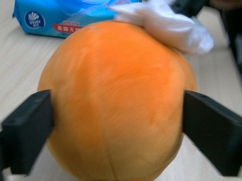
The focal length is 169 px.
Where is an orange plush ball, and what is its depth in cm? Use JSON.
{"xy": [116, 103], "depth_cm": 7.8}
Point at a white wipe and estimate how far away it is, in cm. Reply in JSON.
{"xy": [170, 26], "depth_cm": 9.7}
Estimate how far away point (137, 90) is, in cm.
8.0
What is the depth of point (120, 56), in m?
0.08
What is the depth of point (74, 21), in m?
0.26
